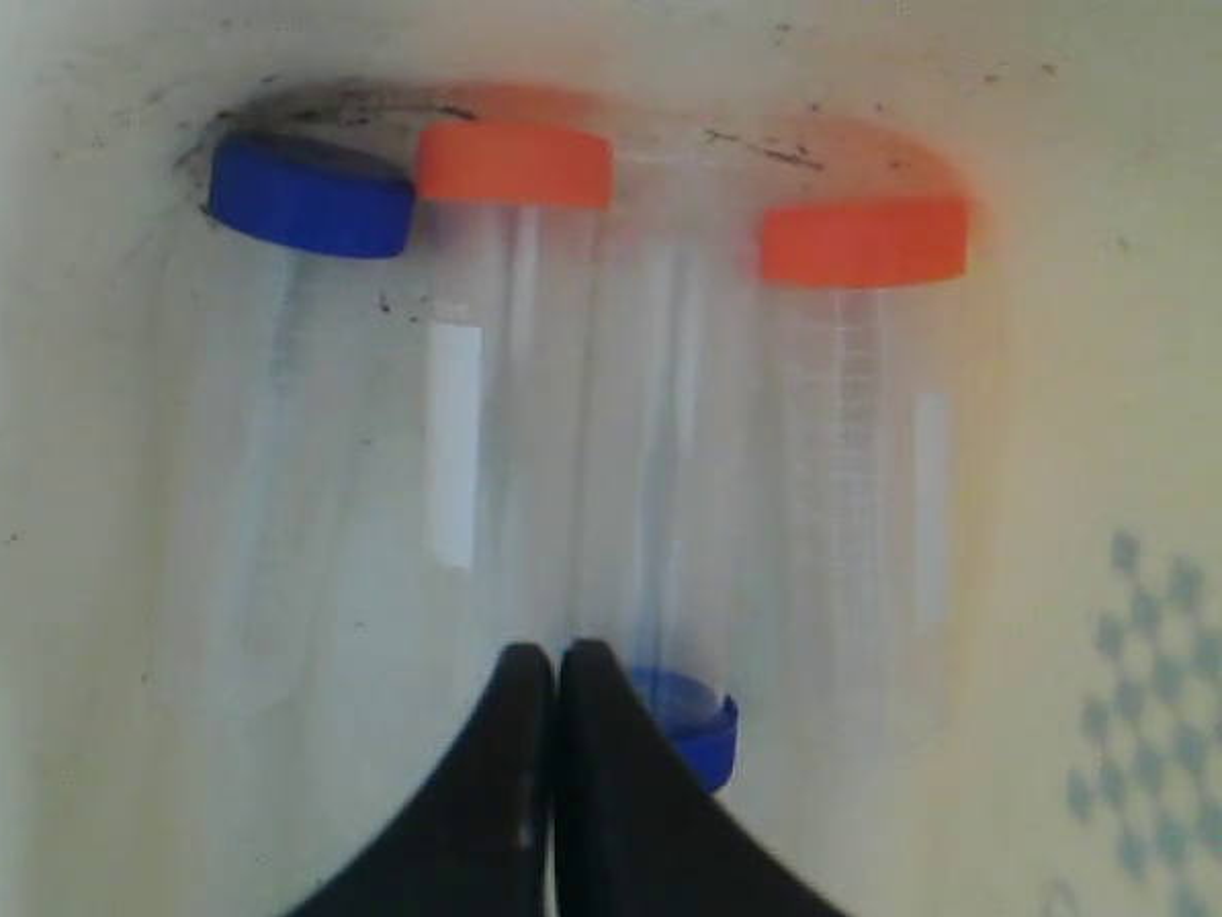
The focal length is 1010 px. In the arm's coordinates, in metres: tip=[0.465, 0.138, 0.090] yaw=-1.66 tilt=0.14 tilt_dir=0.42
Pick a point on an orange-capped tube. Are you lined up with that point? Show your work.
Orange-capped tube: pixel (510, 308)
Spot straight below the gripper: (583, 509)
Error right in the picture ≈ -0.016 m
Error up in the picture ≈ 0.040 m
Picture right, in the arm's axes = (cos(yaw), sin(yaw)) = (cos(-1.66), sin(-1.66)) = (-0.089, -0.996)
Picture up, in the arm's axes = (-sin(yaw), cos(yaw)) = (0.996, -0.089)
Move = error right × picture right + error up × picture up = -0.016 × (-0.089, -0.996) + 0.040 × (0.996, -0.089) = (0.041, 0.012) m
Target = tip + move = (0.465, 0.138) + (0.041, 0.012) = (0.506, 0.150) m
Distance to move = √(0.041² + 0.012²) = 0.043 m
Lined up (within 0.02 m)? 0.043 ≥ 0.02, so no
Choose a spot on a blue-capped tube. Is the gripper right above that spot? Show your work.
Blue-capped tube: pixel (303, 369)
Spot straight below the gripper: (583, 509)
Error right in the picture ≈ -0.057 m
Error up in the picture ≈ 0.027 m
Picture right, in the arm's axes = (cos(yaw), sin(yaw)) = (cos(-1.66), sin(-1.66)) = (-0.089, -0.996)
Picture up, in the arm's axes = (-sin(yaw), cos(yaw)) = (0.996, -0.089)
Move = error right × picture right + error up × picture up = -0.057 × (-0.089, -0.996) + 0.027 × (0.996, -0.089) = (0.032, 0.054) m
Target = tip + move = (0.465, 0.138) + (0.032, 0.054) = (0.497, 0.192) m
Distance to move = √(0.032² + 0.054²) = 0.063 m
Lined up (within 0.02 m)? 0.063 ≥ 0.02, so no
